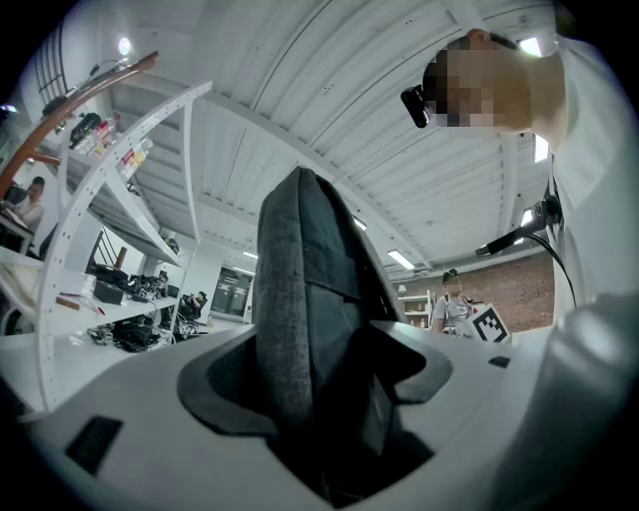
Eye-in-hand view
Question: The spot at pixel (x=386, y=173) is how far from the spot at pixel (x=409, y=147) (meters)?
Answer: 0.42 m

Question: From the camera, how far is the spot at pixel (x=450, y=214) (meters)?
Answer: 1.96 m

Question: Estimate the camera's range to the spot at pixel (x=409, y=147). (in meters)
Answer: 1.25 m

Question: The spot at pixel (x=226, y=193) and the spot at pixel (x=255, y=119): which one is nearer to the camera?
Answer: the spot at pixel (x=255, y=119)

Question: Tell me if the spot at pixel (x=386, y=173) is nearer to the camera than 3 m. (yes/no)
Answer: yes

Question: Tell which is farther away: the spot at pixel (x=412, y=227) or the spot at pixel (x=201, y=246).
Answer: the spot at pixel (x=201, y=246)

